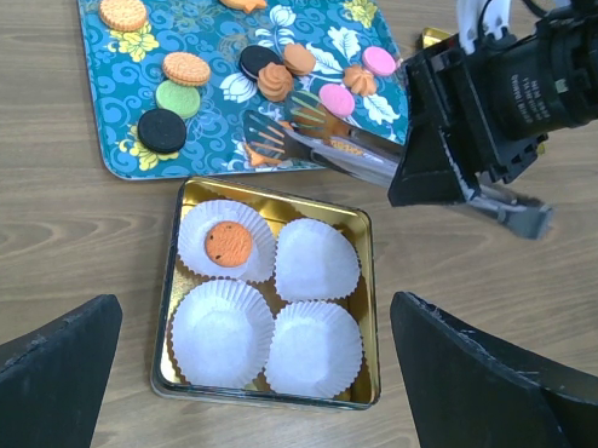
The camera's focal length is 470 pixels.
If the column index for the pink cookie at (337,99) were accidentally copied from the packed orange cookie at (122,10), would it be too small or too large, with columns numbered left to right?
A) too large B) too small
B
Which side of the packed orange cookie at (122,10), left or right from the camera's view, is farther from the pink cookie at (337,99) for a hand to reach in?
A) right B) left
B
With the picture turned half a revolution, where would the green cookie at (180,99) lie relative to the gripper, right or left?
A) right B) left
A
